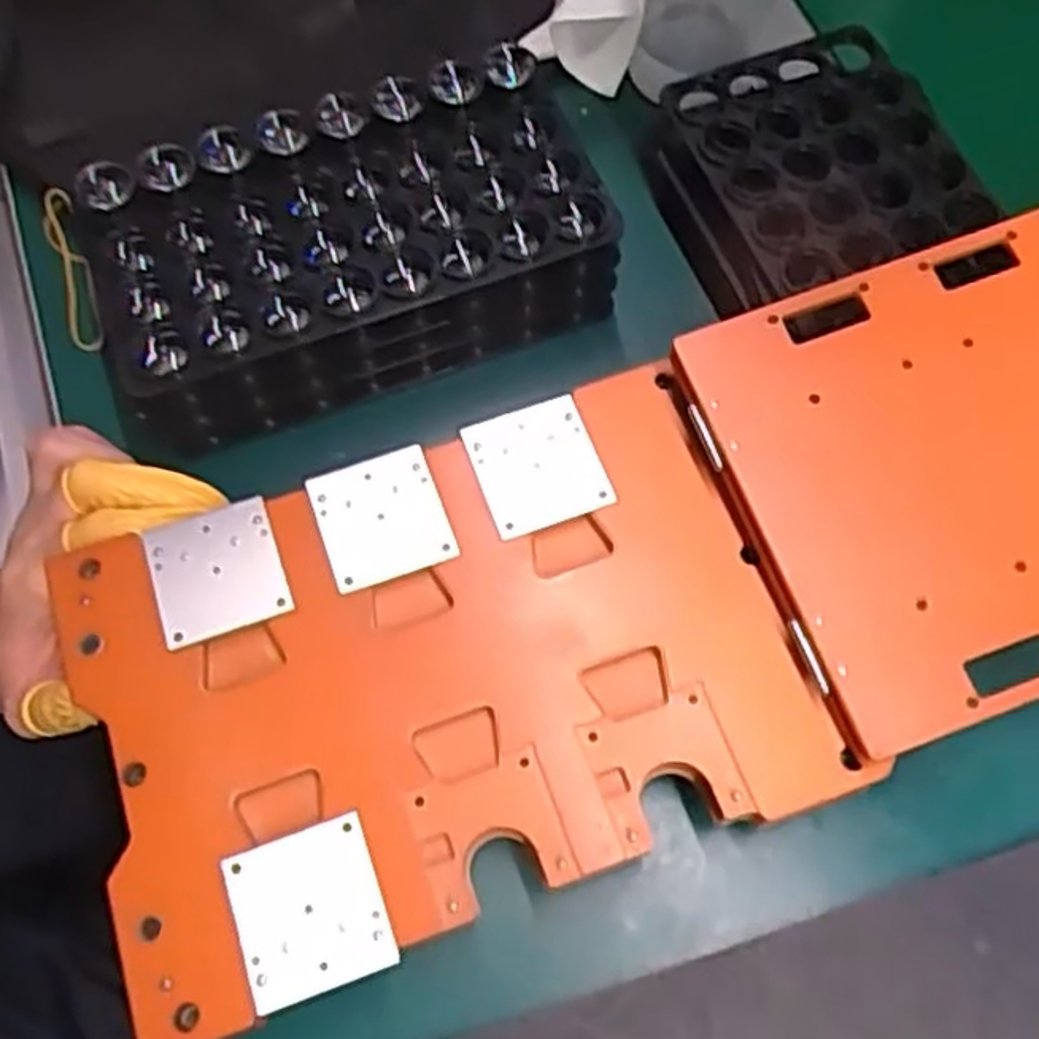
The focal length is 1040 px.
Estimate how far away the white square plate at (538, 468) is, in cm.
38.4
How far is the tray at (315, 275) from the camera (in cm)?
42.5
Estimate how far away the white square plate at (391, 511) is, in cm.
37.6
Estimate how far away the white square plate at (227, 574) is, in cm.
36.8
